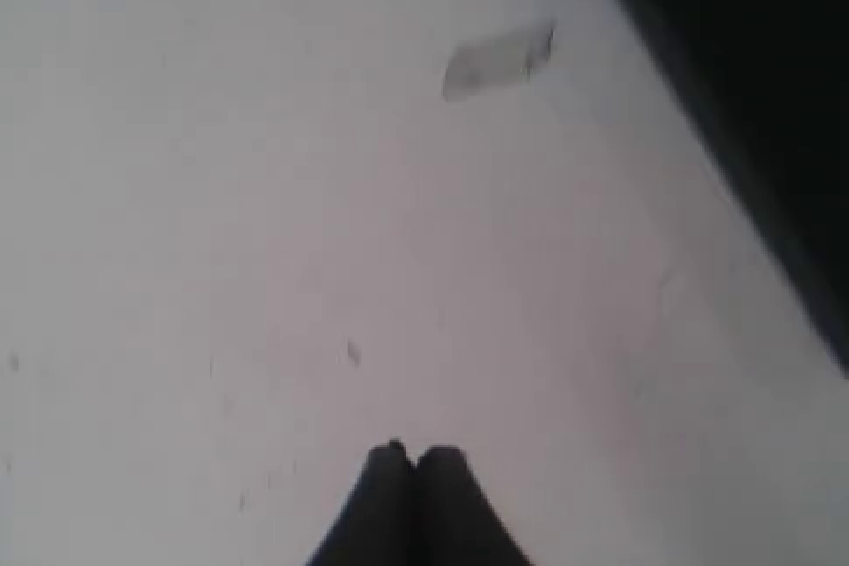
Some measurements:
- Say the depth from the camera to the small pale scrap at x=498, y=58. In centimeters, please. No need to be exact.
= 38
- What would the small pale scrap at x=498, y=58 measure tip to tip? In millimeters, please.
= 49
